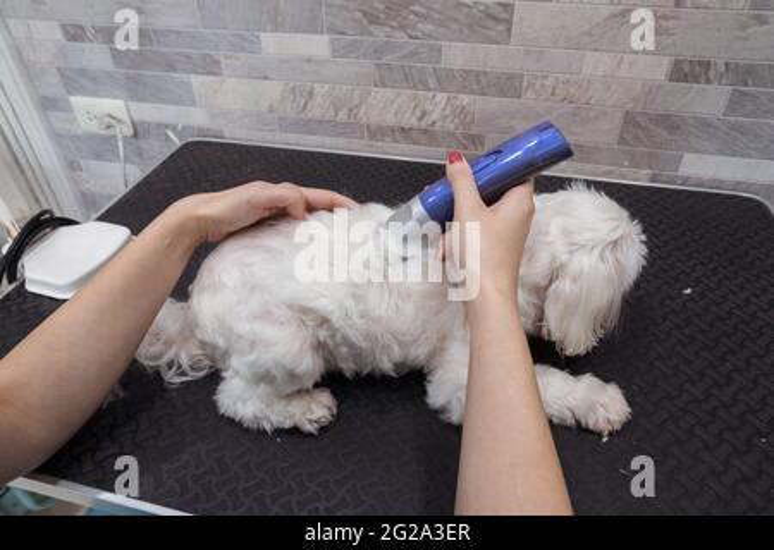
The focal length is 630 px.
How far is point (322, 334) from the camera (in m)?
0.614
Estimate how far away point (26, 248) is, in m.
0.756
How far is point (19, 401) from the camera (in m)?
0.506
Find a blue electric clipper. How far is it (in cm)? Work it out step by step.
Position in the image: (491, 174)
Opposite edges: (389, 220), (563, 136)
Span in pixels = √((563 - 389)² + (220 - 136)²) = 193 px
Actual span ≈ 16.5 cm
Depth = focal length × actual span / span in pixels = 630 × 16.5 / 193 = 53.9 cm
